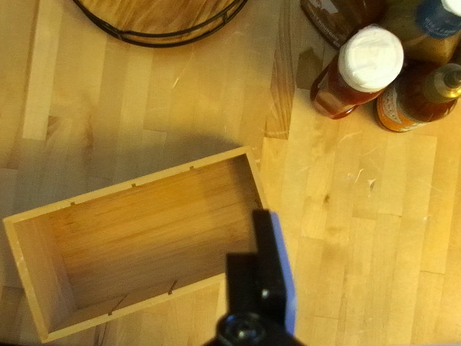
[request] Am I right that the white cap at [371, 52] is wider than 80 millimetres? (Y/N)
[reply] N
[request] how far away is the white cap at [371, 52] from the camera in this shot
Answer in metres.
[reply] 0.465 metres
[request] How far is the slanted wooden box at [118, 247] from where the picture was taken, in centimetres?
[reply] 61.4 centimetres
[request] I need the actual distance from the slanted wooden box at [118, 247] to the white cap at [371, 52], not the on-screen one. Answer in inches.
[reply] 13.5 inches
